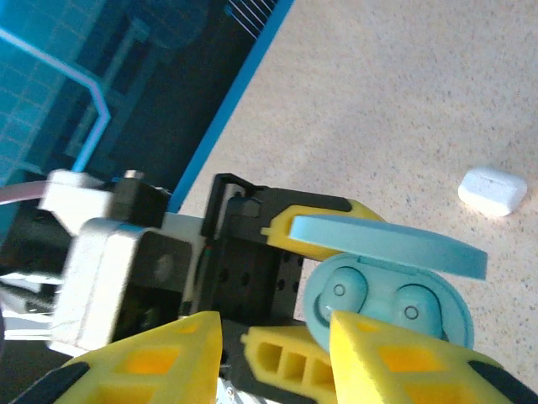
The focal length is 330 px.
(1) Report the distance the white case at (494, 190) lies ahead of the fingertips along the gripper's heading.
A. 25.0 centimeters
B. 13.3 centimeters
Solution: A. 25.0 centimeters
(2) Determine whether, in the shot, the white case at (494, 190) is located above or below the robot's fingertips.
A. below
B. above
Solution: B. above
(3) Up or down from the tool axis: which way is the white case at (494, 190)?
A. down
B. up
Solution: A. down
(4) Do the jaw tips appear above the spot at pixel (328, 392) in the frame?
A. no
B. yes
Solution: B. yes
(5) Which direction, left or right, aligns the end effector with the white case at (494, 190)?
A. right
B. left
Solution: A. right
